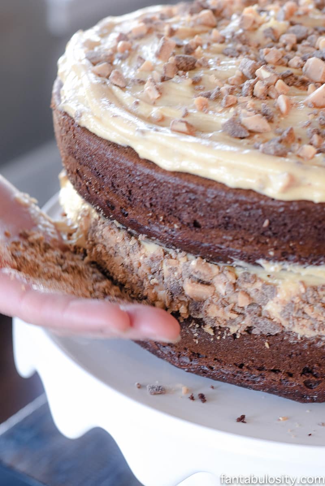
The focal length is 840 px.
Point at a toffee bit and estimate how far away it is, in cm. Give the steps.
Pixel: (256, 123)
Endpoints: (241, 119), (270, 128)
Span in the image = √((270 − 241)² + (128 − 119)²) = 30 px
True span ≈ 1.1 cm
Depth = focal length × true span / span in the image = 840 × 1.1 / 30 = 30.8 cm
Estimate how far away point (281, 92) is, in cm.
32.9
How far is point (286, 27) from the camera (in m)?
0.39
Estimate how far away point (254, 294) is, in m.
0.31
